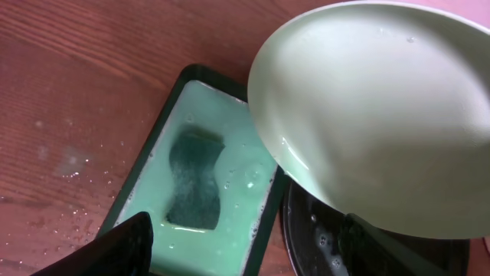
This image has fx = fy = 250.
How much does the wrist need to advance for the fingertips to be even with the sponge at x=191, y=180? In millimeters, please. Looks like 194 mm.
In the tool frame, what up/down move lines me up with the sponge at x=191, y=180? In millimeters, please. The gripper should go 118 mm down.
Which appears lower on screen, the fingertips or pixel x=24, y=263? In the image, pixel x=24, y=263 appears lower than the fingertips.
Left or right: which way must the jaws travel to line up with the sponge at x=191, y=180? Looks like left.
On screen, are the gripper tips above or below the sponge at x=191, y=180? In the 2D image, the gripper tips are below the sponge at x=191, y=180.
